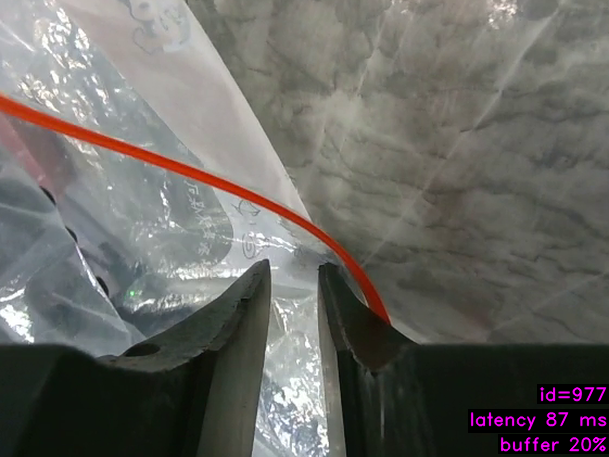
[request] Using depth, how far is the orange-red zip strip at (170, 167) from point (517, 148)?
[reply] ~11.4cm.
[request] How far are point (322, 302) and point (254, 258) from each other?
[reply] ~3.6cm.
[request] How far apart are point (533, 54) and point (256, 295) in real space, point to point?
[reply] ~9.0cm.
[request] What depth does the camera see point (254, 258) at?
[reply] ~15.3cm.
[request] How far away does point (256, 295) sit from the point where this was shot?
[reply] ~12.4cm.
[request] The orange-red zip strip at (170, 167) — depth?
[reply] ~14.9cm.
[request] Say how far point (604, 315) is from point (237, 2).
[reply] ~10.4cm.
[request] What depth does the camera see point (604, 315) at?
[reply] ~8.1cm.
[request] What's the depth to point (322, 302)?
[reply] ~12.9cm.
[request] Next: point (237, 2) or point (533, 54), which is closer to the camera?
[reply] Point (533, 54).
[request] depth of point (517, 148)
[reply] ~7.3cm.
